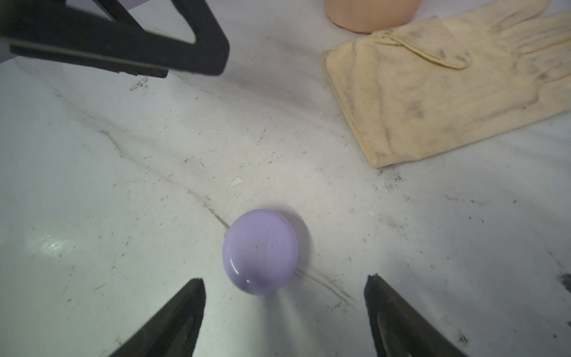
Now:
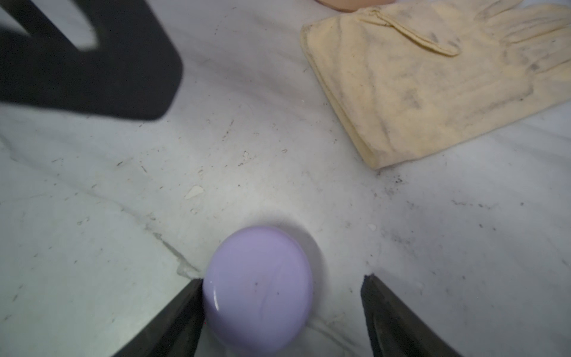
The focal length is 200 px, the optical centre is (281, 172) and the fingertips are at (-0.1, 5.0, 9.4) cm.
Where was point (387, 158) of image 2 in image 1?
[386, 159]
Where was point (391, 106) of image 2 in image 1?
[396, 116]
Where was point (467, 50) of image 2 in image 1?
[476, 63]
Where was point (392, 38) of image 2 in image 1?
[403, 56]
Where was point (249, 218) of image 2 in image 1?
[275, 202]
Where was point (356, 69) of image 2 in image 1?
[367, 85]
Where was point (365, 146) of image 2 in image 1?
[369, 149]
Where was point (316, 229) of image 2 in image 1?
[325, 213]
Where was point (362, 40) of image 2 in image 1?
[374, 60]
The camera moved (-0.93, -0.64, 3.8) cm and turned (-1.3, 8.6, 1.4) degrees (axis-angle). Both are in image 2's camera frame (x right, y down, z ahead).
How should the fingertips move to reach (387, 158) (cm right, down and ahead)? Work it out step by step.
In image 1: (386, 159)
Lens distortion: small
Without the rotation = (386, 159) rotated by (1.3, -8.6, -1.4) degrees = (350, 153)
Parallax in x = 350 - 387 = -37 px
Pixels from centre = 350 - 281 = 69 px
Depth = (focal length × move right - pixels from centre × move ahead) / parallax = (200 × (-0.93) - 69 × 3.8) / (-37) = (-186 - 262.2) / (-37) = -448.2 / (-37) = 12.1 cm
Right of the camera = (x - centre x) × depth / focal length = (387 - 281) × 12.1 / 200 = 6.4 cm
Down from the camera = (y - centre y) × depth / focal length = (158 - 172) × 12.1 / 200 = -0.8 cm
From the fingertips = (right, down, depth) - fingertips = (6.4, -0.8, 12.1) - (-0.1, 5.0, 9.4) = (6.5, -5.8, 2.7) cm
Is that point where the fingertips would close? no
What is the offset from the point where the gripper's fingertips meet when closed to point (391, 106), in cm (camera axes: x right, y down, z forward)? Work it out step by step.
In image 1: (396, 116)
Lens distortion: small
Without the rotation = (396, 116) rotated by (1.3, -8.6, -1.4) degrees = (358, 113)
Parallax in x = 358 - 391 = -33 px
Pixels from centre = 358 - 281 = 77 px
Depth = (focal length × move right - pixels from centre × move ahead) / parallax = (200 × (-0.93) - 77 × 3.8) / (-33) = (-186 - 292.6) / (-33) = -478.6 / (-33) = 14.5 cm
Right of the camera ≈ 7.9 cm
Down from the camera ≈ -4.5 cm
From the fingertips = (right, down, depth) - fingertips = (7.9, -4.5, 14.5) - (-0.1, 5.0, 9.4) = (8.0, -9.5, 5.1) cm
Is that point where the fingertips would close? no
